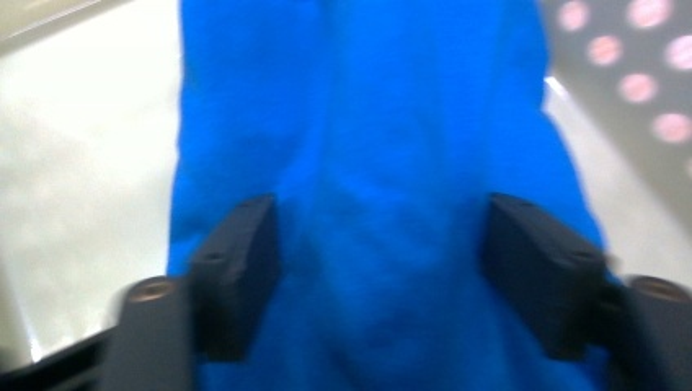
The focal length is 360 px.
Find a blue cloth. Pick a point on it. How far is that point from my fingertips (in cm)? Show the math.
Where the fingertips would meet: pixel (376, 219), depth ≈ 11.4 cm
Blue cloth: pixel (361, 103), depth ≈ 8.7 cm
Ahead = object depth − fingertip depth = 8.7 − 11.4 = -2.7 cm
Right of the fingertips ≈ -0.6 cm
Down from the fingertips ≈ -3.0 cm
Distance = √(ahead² + right² + down²) = √((-2.7)² + (-0.6)² + (-3.0)²) = 4.1 cm
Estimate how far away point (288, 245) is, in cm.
8.8
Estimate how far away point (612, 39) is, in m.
0.104
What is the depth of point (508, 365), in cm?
8.0
